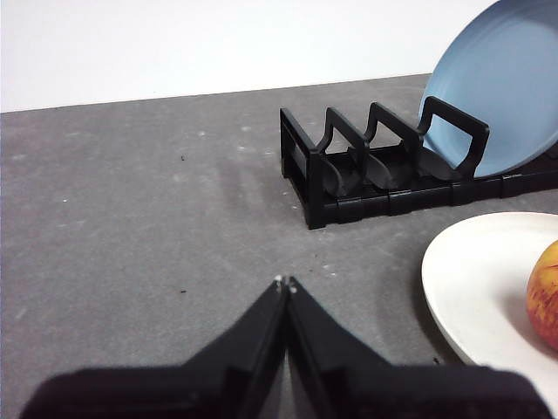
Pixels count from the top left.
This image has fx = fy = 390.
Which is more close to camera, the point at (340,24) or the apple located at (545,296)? apple located at (545,296)
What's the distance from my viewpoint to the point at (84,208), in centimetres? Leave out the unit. 40.5
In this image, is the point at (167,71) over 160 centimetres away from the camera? No
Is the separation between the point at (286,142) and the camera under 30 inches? Yes
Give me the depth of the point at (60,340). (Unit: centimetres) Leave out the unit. 26.4
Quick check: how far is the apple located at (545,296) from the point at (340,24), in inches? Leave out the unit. 25.4
